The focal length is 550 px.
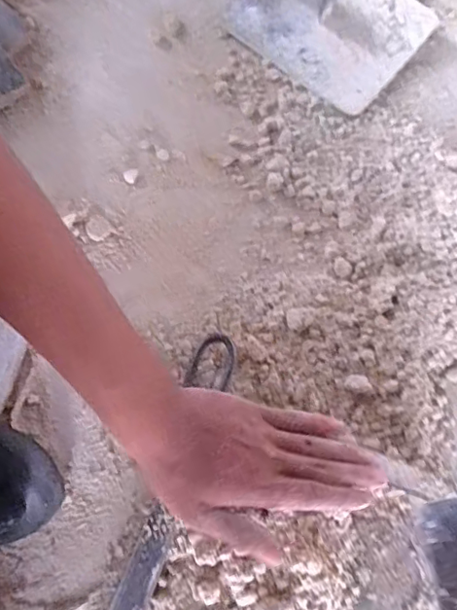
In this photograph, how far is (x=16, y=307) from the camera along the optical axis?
29.7 centimetres

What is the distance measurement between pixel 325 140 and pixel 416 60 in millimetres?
148

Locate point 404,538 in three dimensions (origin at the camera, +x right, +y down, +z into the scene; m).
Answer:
(0.126, 0.167, 0.386)

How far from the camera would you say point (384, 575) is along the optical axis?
374 millimetres

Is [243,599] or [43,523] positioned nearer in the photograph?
[243,599]

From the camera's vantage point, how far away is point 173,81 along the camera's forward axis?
65.1 centimetres

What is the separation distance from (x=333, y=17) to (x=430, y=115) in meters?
0.158

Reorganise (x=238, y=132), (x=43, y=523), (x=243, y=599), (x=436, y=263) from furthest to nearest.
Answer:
(x=238, y=132)
(x=436, y=263)
(x=43, y=523)
(x=243, y=599)

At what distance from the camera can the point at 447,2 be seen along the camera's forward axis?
703 millimetres

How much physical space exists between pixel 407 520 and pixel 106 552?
0.863ft

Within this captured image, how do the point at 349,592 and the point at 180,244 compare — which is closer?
the point at 349,592

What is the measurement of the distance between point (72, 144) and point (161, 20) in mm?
191

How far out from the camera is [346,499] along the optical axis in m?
0.373

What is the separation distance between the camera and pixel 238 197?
61.0 centimetres

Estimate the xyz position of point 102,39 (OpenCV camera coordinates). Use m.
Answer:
(-0.147, -0.308, 0.674)

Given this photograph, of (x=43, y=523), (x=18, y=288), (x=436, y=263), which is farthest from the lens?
(x=436, y=263)

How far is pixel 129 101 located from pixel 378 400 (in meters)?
0.424

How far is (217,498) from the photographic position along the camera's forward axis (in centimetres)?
35.2

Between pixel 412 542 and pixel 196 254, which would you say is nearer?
pixel 412 542

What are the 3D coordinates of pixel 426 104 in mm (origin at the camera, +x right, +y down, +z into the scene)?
(224, -225, 655)

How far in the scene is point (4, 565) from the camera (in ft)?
1.533

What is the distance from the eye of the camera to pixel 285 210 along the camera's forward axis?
0.605 m

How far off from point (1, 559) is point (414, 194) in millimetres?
547
